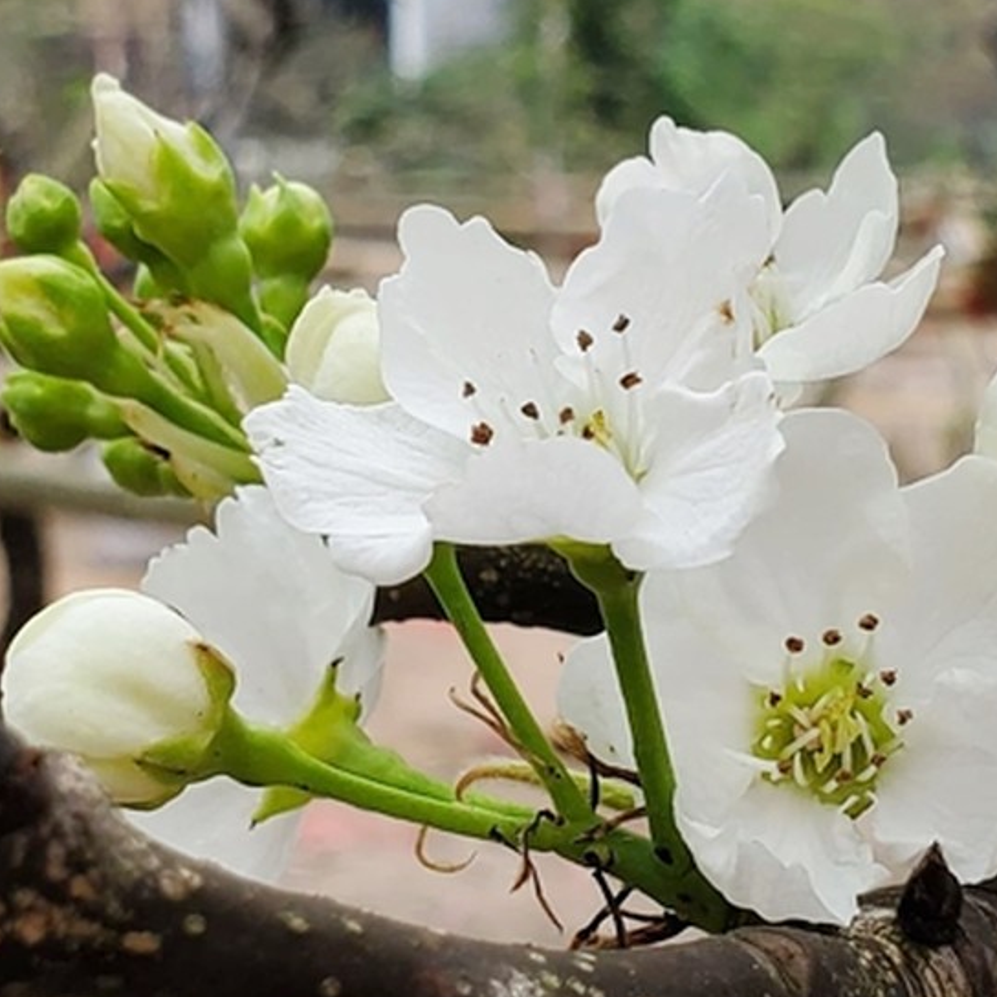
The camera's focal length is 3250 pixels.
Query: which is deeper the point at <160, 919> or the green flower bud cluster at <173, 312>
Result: green flower bud cluster at <173, 312>
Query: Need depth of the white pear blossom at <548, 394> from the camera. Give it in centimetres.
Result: 22.1
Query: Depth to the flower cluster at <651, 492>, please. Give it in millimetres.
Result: 206
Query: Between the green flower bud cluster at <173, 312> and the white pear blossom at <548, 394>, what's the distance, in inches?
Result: 1.4
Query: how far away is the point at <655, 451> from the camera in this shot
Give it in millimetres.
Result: 209
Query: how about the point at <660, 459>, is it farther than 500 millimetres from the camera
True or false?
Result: false
